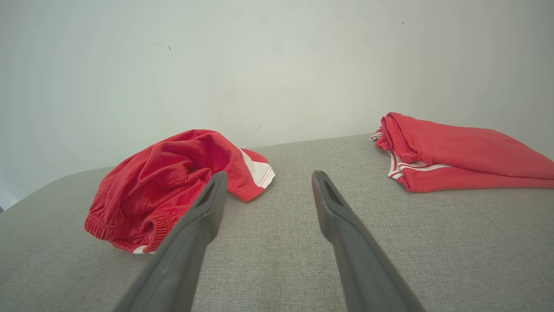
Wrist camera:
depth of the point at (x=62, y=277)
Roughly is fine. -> 230 mm.
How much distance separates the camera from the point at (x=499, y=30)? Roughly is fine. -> 454 mm.
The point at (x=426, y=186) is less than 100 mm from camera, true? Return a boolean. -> False
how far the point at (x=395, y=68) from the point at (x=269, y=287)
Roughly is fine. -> 572 mm.
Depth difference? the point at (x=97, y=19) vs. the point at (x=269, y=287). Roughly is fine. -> 333 mm.
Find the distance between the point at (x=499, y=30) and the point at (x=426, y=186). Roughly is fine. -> 523 mm.
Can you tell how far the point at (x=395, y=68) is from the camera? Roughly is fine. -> 517 mm.
